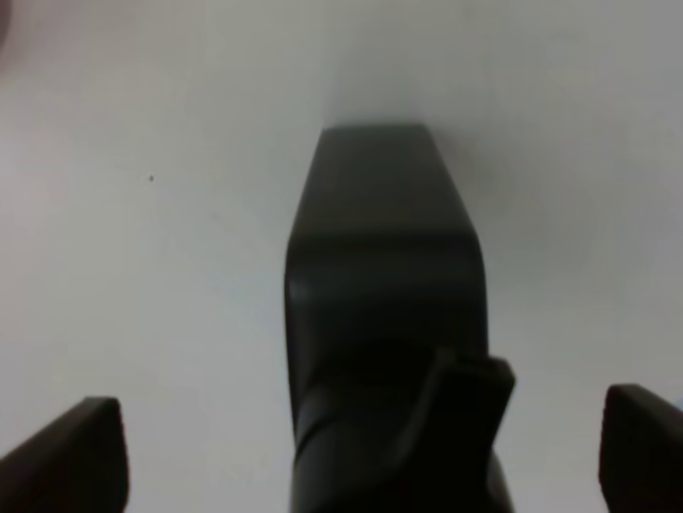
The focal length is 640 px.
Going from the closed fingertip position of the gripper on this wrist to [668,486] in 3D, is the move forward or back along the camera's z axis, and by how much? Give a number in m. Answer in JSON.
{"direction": "back", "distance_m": 0.024}

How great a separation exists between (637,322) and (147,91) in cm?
17.3

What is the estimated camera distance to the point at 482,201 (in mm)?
202

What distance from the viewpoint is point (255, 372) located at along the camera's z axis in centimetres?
22.6

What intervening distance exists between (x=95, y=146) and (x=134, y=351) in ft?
0.233

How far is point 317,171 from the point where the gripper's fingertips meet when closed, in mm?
59

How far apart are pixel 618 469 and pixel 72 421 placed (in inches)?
3.62

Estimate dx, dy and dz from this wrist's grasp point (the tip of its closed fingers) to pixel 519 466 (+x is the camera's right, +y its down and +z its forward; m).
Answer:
(0.062, 0.046, 0.122)

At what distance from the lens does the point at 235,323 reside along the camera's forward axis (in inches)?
8.61

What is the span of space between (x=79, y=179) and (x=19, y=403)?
8.9 centimetres

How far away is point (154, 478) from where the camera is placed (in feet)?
0.803

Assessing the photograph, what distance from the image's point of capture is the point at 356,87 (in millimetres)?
188

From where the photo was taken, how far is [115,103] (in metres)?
0.190

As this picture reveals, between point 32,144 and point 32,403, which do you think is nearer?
point 32,144

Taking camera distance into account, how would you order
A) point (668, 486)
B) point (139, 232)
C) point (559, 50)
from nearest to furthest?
point (668, 486) < point (559, 50) < point (139, 232)

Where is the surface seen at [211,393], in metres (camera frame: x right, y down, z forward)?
(-0.046, 0.047, 0.230)

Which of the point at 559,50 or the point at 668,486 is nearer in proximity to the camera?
the point at 668,486

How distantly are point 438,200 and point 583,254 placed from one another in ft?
0.354

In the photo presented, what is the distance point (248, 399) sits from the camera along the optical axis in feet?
0.757

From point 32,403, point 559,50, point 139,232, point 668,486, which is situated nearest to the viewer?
point 668,486

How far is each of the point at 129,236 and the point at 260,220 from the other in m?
0.042

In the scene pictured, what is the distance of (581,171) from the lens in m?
0.198

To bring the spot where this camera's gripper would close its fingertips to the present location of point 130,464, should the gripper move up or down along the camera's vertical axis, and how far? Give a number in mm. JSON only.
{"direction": "down", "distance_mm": 45}

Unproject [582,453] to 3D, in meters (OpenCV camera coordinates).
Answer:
(0.089, 0.071, 0.239)

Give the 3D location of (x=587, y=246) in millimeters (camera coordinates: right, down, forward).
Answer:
(79, -5, 207)

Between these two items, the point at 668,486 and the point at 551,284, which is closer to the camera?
the point at 668,486

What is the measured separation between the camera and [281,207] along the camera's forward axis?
0.203 meters
